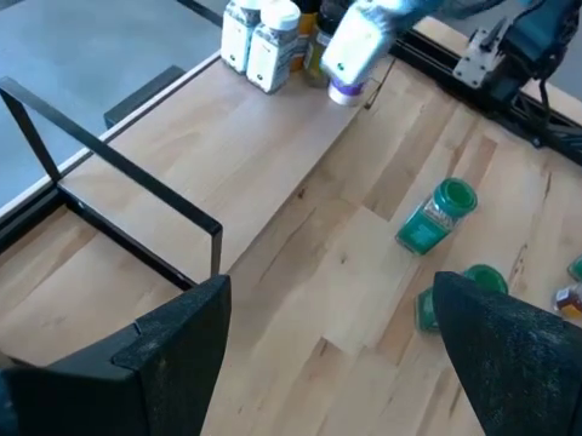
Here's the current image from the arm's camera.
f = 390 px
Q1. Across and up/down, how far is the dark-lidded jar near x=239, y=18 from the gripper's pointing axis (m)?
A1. 0.074 meters left, 0.123 meters up.

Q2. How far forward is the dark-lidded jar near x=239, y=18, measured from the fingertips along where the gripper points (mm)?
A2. Roughly 419 millimeters.

